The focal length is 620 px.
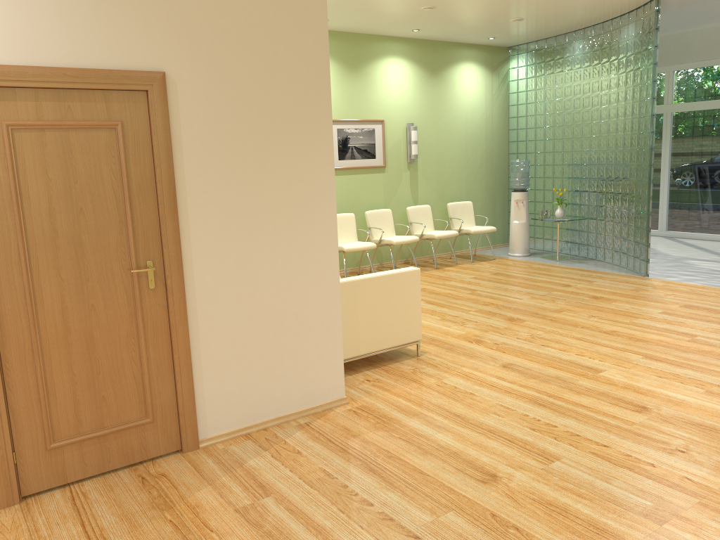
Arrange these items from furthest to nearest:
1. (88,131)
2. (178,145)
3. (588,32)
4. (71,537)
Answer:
(588,32) > (178,145) > (88,131) > (71,537)

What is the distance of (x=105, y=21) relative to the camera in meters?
3.09

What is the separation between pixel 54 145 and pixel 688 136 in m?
10.7

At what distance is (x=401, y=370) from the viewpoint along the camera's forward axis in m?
4.85

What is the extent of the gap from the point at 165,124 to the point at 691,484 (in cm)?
322

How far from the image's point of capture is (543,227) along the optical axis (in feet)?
33.6

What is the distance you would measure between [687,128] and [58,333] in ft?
35.6

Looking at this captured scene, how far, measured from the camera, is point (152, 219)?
11.0ft

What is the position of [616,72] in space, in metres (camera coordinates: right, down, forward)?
(3.48, -2.68, 8.44)

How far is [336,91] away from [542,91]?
3507 mm

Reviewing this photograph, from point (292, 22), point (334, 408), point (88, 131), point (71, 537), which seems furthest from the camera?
point (334, 408)

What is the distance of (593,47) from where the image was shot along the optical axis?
8.89m

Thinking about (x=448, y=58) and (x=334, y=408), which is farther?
(x=448, y=58)

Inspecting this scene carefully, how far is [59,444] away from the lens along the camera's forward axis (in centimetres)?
321

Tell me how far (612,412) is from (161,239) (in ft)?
9.56

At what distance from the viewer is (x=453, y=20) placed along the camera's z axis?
8.12 m

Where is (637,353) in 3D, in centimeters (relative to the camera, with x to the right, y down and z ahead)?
(223, 67, 501)

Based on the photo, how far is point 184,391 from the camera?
3.54 metres

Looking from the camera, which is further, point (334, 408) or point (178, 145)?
point (334, 408)

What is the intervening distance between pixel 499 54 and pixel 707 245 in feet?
15.2

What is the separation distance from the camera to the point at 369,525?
282 cm

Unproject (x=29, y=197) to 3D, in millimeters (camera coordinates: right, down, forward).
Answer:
(-1592, -350, 3000)

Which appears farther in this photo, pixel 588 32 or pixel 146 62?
pixel 588 32
